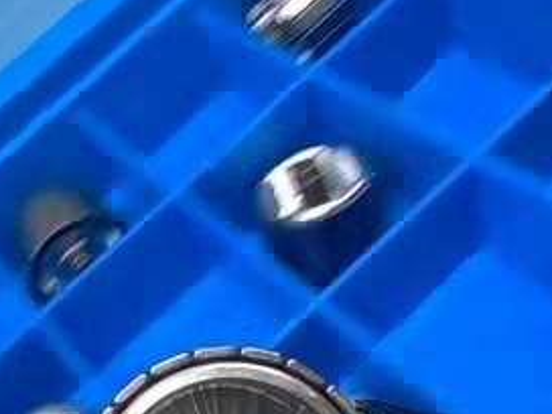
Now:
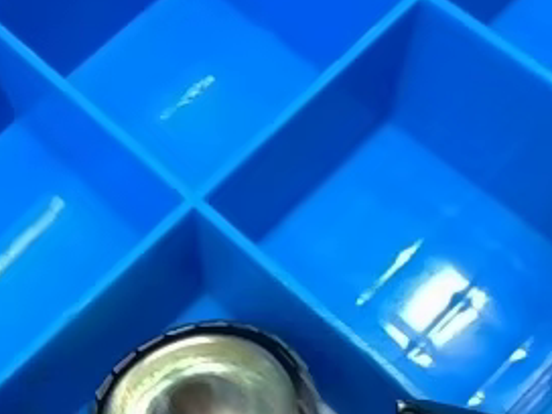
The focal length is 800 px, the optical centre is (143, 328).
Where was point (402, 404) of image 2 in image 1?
on the gripper
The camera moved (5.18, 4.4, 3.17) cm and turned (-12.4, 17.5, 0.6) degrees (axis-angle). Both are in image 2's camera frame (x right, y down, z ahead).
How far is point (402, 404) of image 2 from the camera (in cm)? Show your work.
In image 1: it moves with the camera, so can't triangulate
Estimated depth ≈ 9.7 cm
